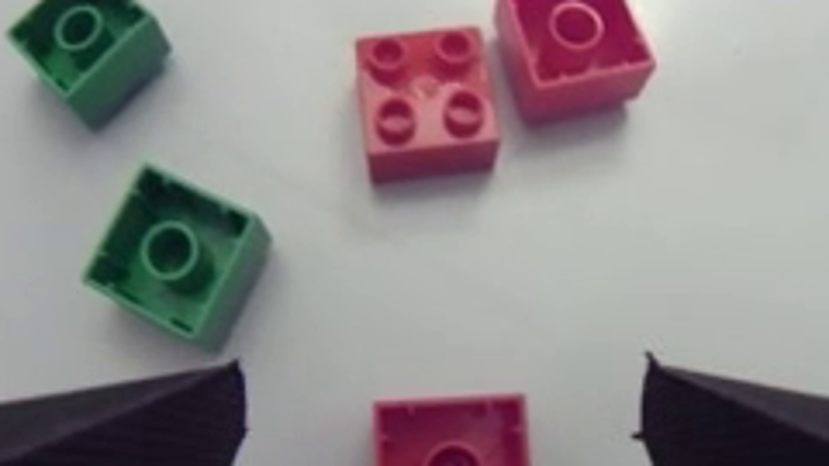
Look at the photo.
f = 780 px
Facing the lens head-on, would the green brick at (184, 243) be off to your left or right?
Right.
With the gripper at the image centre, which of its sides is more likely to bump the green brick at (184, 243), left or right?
Left.
